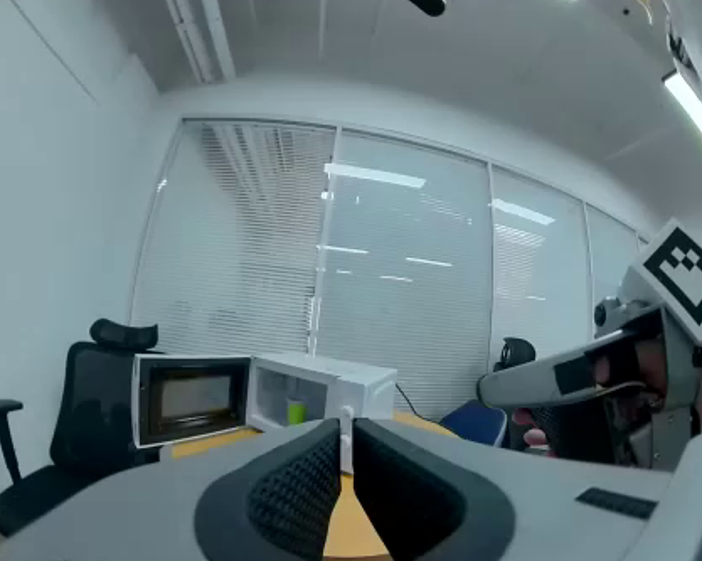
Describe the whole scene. A wide-angle view shows an indoor room with white walls and a row of glass panels with blinds behind them. A microwave with its door open sits on a yellowish table, with dark office chairs nearby. Black gripper fingers reach in from the bottom, and another gripper-like device is on the right.
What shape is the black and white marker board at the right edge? It looks square, tilted onto a corner and partly cut off by the edge of the photo.
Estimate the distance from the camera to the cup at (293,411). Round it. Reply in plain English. I'd say 0.8 meters.
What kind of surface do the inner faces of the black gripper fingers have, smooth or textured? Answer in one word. Textured
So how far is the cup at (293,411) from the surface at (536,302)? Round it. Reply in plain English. approx 1.7 meters
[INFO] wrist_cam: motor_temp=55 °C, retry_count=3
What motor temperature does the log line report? The log line reports a motor temperature of 55 °C.
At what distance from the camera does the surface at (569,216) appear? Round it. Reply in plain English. 1.8 meters or so.
